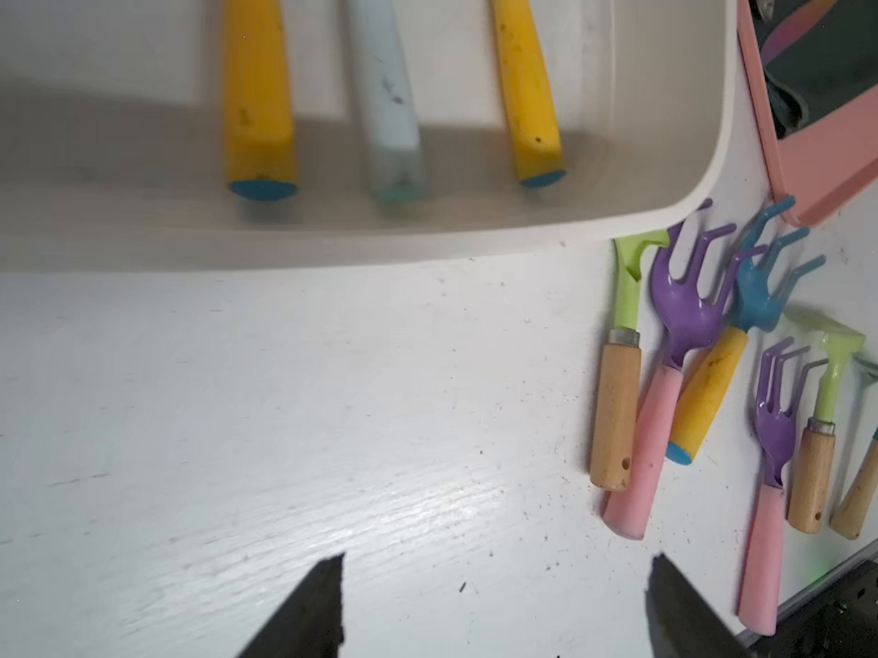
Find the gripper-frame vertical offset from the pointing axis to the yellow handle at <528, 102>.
67 mm up

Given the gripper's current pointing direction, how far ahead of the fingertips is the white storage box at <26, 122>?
106 mm

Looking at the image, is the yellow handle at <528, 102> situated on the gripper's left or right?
right

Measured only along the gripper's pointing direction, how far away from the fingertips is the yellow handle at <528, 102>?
193 mm

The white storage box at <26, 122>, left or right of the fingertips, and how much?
158 mm to the left

